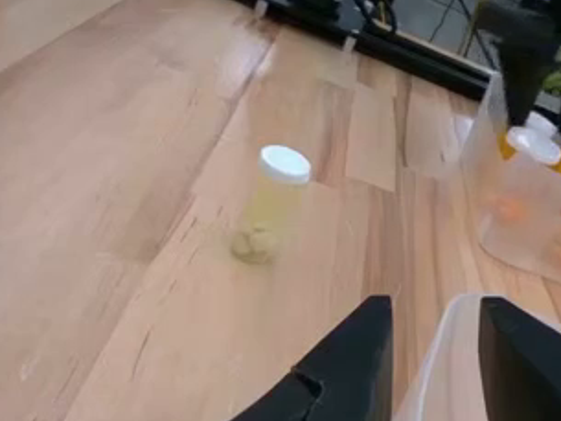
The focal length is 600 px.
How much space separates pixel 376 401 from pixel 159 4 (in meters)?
0.600

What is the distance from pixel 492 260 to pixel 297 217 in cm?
15.1

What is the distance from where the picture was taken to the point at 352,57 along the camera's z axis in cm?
68.7

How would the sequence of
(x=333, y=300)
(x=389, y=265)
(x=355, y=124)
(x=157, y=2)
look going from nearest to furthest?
1. (x=333, y=300)
2. (x=389, y=265)
3. (x=355, y=124)
4. (x=157, y=2)

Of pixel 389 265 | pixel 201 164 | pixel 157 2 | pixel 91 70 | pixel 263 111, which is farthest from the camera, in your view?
pixel 157 2

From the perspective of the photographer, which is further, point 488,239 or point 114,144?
point 488,239

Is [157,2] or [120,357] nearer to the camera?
[120,357]

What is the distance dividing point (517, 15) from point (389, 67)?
0.994ft

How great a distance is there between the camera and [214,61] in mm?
548

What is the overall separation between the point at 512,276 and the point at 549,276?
0.124ft

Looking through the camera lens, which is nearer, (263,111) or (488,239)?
(488,239)

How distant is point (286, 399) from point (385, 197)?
0.386 metres

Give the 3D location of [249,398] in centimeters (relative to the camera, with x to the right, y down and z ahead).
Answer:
(-1.3, 8.1, 26.3)

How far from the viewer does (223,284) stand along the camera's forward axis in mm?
317

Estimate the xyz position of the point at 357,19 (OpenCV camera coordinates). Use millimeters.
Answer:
(94, -230, 713)

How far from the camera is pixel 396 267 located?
37.7 centimetres

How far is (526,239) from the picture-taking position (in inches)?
16.24

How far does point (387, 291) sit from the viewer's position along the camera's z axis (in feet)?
1.154

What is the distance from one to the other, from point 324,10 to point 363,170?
30.7 cm

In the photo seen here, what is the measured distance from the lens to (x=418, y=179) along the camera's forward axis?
1.601 feet

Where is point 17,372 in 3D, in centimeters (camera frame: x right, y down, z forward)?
(-9.8, 6.2, 24.5)

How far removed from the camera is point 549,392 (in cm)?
6.6

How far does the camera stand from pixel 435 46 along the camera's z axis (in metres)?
0.784
